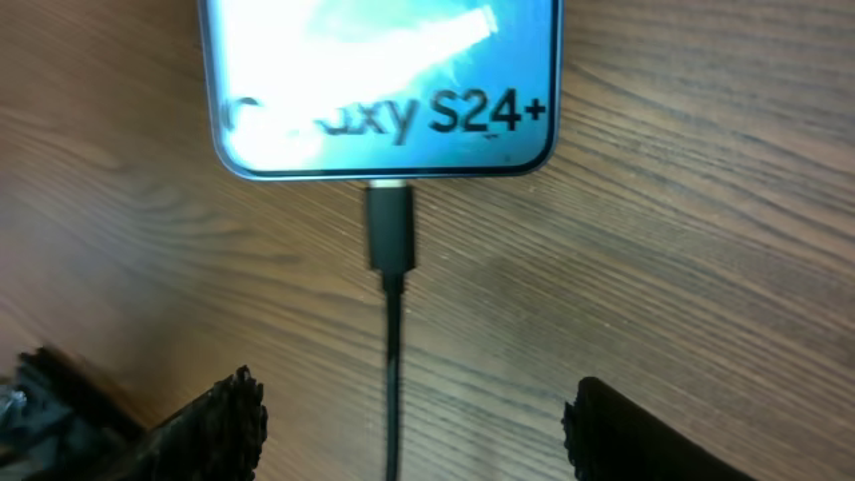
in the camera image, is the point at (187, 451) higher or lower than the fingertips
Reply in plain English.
In the camera image, the point at (187, 451) appears lower than the fingertips.
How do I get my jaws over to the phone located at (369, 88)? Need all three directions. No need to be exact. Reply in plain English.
1 cm to the left, 6 cm up and 2 cm forward from the fingertips.
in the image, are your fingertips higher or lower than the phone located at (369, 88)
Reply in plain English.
In the image, the fingertips appear lower than the phone located at (369, 88).
